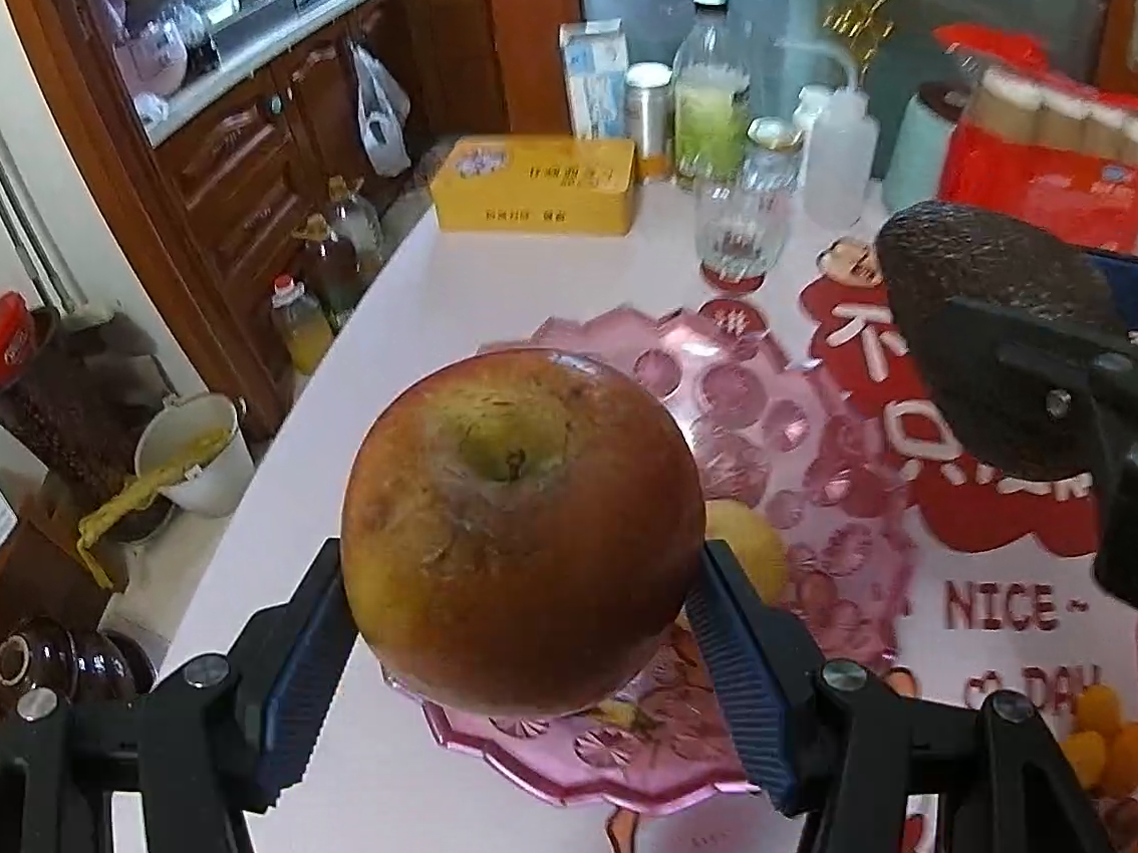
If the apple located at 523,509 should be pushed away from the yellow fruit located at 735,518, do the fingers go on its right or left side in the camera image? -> right
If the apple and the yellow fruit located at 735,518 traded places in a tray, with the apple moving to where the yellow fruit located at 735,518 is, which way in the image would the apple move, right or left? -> right
